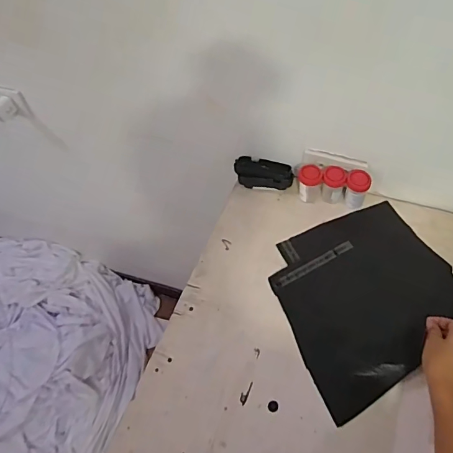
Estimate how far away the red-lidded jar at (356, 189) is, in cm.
74.8
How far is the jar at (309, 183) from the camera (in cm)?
76.2
